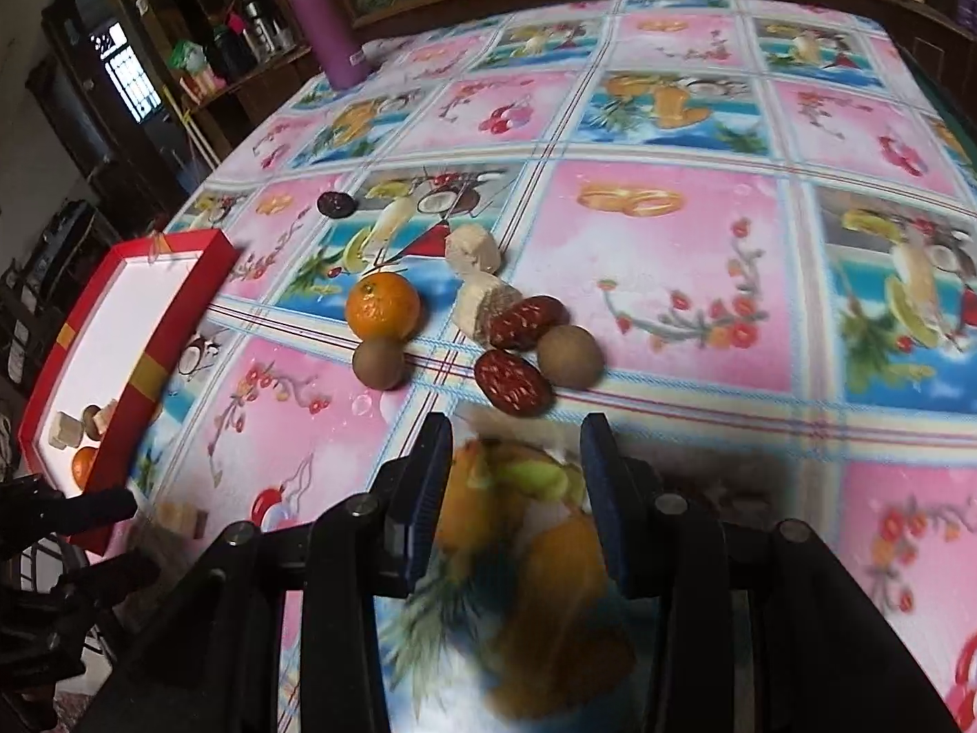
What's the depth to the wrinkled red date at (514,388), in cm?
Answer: That's 14.2 cm.
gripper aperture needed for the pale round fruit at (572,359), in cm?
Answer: Close to 2.2 cm.
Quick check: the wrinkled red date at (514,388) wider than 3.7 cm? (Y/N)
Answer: N
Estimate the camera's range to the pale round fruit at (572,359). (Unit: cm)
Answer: Close to 13.8 cm.
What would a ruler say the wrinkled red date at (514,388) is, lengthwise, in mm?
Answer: Around 29 mm long.
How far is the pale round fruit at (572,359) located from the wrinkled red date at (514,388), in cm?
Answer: Somewhere around 2.2 cm.
